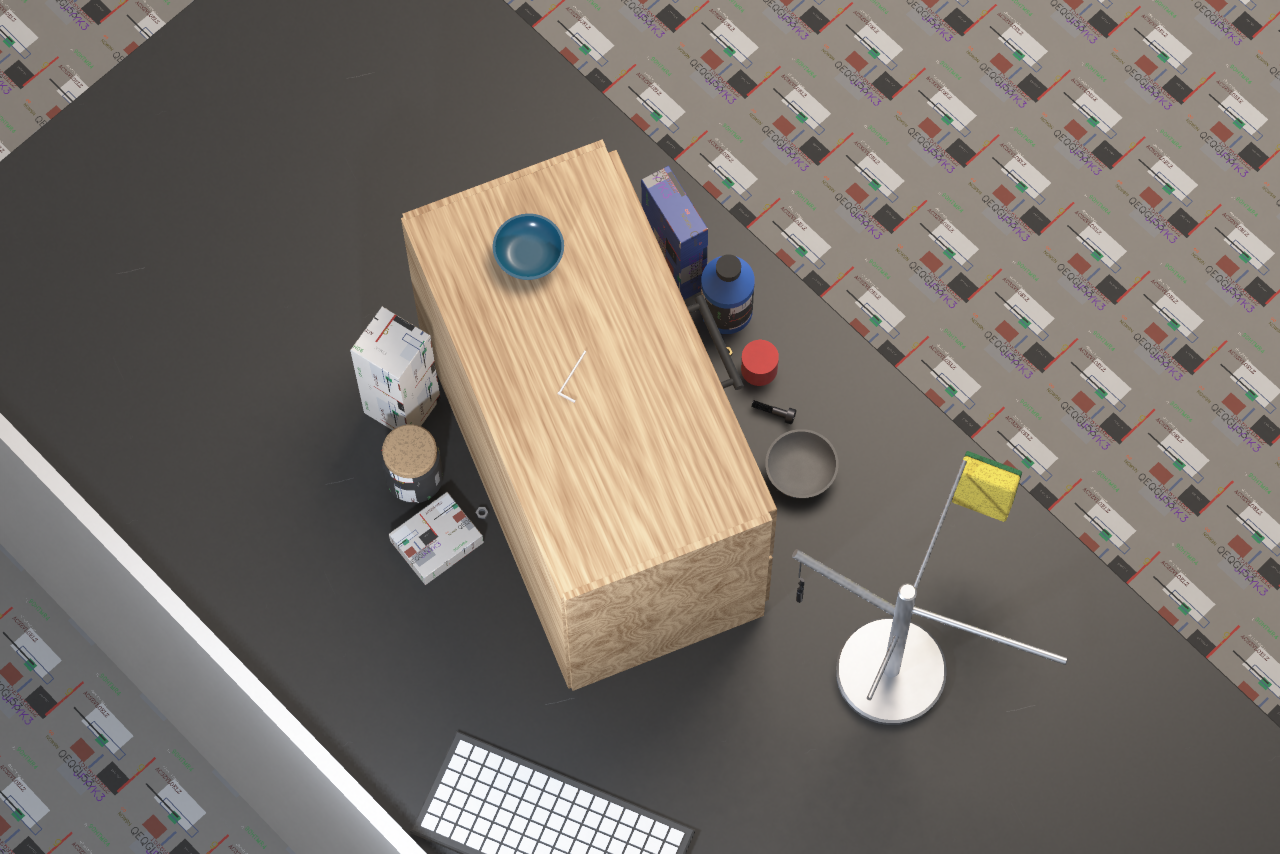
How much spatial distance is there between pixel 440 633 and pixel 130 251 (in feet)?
2.06

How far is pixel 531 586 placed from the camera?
413.4cm

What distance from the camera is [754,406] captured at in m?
4.27

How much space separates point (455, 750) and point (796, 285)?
716 millimetres

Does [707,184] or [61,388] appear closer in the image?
[61,388]

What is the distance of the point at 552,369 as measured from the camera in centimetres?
393.5

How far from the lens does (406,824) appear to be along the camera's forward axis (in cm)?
410.6

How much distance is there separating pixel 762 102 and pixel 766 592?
1237 millimetres

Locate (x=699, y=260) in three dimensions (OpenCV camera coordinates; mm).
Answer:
(71, -199, 4247)

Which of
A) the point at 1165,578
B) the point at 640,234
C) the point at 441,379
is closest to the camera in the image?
the point at 640,234

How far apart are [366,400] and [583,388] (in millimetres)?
405

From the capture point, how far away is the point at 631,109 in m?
5.20

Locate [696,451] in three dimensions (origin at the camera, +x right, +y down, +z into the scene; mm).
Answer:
(62, 27, 3900)

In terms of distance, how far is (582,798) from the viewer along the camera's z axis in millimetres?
4099

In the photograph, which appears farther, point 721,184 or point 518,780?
point 721,184

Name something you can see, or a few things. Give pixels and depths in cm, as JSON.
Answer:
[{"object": "keyboard", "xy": [533, 810], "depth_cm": 409.7}, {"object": "sponge", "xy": [987, 486], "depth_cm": 399.1}]

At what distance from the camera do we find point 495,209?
4004 millimetres

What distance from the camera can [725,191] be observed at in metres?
5.15
